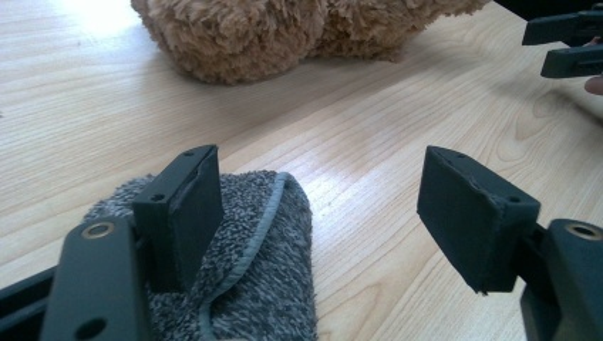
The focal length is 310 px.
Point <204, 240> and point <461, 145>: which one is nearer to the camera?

Point <204, 240>

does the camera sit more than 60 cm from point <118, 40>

No

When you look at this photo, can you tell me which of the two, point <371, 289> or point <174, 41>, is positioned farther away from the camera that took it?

Point <174, 41>

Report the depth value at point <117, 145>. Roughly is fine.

19 cm

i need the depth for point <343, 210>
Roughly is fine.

19 cm

